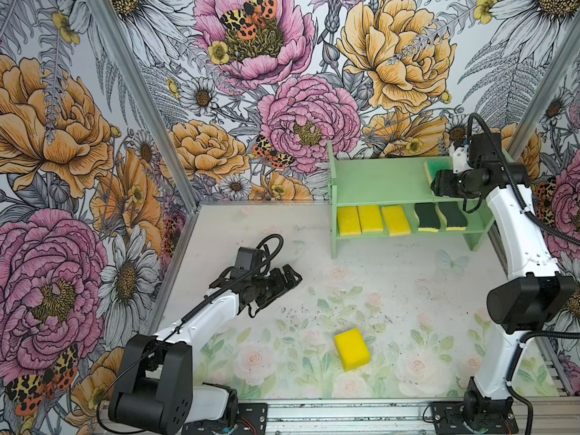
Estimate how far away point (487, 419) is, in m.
0.69
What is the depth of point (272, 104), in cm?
97.6
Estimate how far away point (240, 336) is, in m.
0.89
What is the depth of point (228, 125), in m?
1.02
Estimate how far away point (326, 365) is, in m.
0.84
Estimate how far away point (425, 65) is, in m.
0.89
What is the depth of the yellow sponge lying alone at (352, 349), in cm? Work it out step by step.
Physical size ~ 7.9 cm
Opposite edges: (339, 354), (366, 344)
Apparent size = sqrt((366 - 339)**2 + (354 - 344)**2) = 29 px
Focal length ~ 310 px
Depth = focal length * physical size / apparent size = 310 * 7.9 / 29 = 84.4 cm
